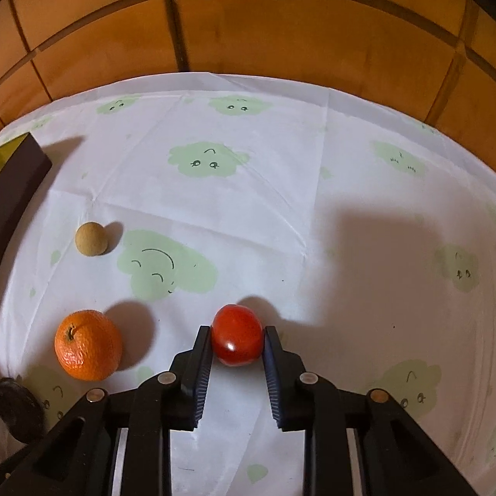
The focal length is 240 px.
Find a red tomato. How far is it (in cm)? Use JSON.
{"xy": [237, 335], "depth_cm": 10.8}
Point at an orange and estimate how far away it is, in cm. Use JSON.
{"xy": [88, 344], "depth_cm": 9.5}
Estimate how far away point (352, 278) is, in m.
0.14
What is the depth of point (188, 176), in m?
0.17
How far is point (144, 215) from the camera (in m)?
0.16
